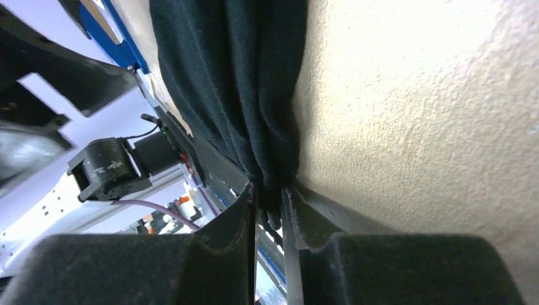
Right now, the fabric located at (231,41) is 0.078m from the gripper tips.
